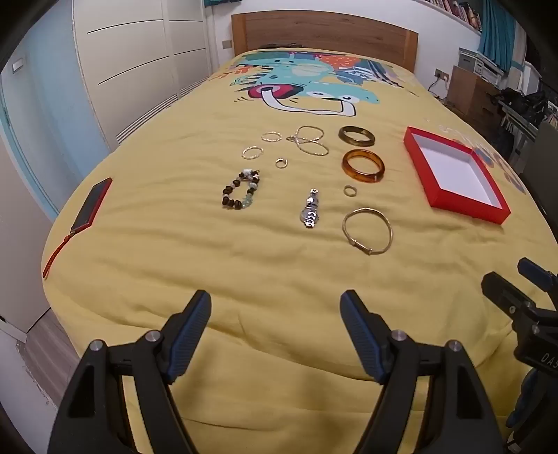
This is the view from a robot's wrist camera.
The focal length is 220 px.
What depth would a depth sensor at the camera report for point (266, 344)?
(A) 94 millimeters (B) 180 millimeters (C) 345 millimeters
B
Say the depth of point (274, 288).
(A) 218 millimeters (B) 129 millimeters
A
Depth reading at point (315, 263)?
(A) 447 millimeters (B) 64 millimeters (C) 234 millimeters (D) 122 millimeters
C
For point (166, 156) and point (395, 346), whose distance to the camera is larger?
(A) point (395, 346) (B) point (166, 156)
B
